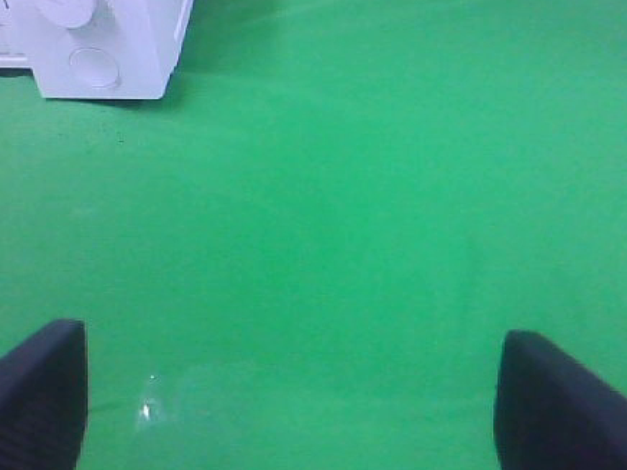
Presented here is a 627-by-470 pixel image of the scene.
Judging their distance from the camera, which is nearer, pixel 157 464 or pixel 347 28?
pixel 157 464

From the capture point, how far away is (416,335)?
420 millimetres

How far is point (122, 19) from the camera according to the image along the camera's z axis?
466mm

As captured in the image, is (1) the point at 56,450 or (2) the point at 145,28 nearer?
(1) the point at 56,450

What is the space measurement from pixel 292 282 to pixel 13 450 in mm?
354

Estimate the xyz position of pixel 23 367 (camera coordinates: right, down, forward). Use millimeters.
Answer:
(-38, 17, 95)

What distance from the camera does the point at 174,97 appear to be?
0.54 metres

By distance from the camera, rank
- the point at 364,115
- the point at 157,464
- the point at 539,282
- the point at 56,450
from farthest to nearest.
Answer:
the point at 364,115, the point at 539,282, the point at 157,464, the point at 56,450

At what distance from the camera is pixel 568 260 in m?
0.45

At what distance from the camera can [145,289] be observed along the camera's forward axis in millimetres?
438

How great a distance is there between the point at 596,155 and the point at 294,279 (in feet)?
0.78

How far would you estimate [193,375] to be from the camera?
404mm

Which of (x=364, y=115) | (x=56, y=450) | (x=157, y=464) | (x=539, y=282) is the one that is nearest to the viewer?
(x=56, y=450)

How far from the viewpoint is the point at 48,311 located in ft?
1.41

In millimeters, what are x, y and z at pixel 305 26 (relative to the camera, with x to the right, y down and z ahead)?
(-7, -178, 603)

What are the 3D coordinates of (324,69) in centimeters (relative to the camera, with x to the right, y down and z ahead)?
(0.9, -13.2, 56.7)

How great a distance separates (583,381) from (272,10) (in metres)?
0.56

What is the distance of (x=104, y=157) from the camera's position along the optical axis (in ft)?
1.65

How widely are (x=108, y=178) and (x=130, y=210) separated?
0.03 metres

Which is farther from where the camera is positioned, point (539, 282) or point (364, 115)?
point (364, 115)

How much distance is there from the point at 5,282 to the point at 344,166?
0.23 metres

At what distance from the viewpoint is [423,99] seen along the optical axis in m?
0.55

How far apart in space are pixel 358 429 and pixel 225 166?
0.679 feet
